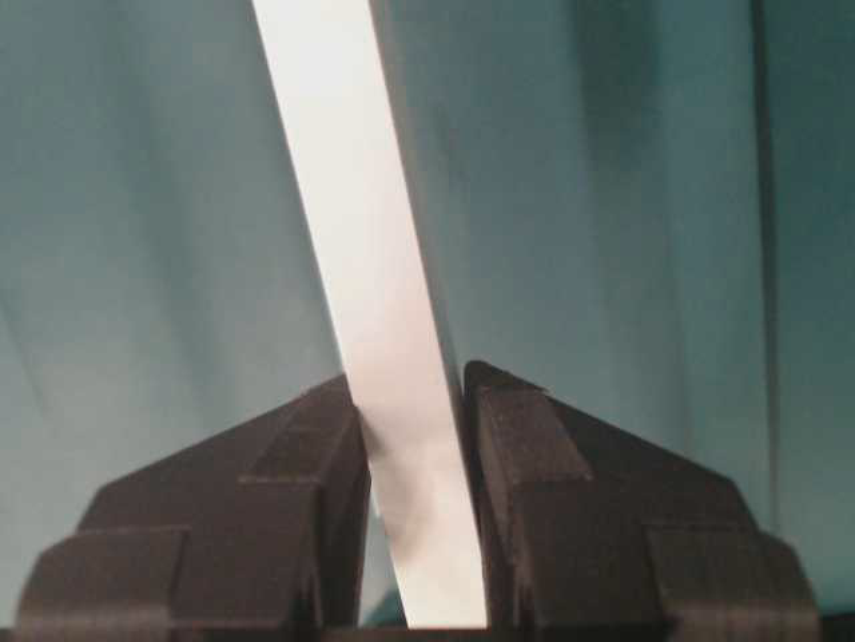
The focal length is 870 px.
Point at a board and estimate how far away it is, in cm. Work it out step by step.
Location: (349, 175)
Opposite edges: (332, 321), (430, 300)
Apparent size = √((430 − 332)² + (321 − 300)²) = 100 px
Real size ≈ 1.5 cm
Distance = focal length × real size / apparent size = 870 × 1.5 / 100 = 13.1 cm
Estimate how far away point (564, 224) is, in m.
0.373
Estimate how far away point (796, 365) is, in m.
0.393
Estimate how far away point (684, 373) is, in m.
0.396
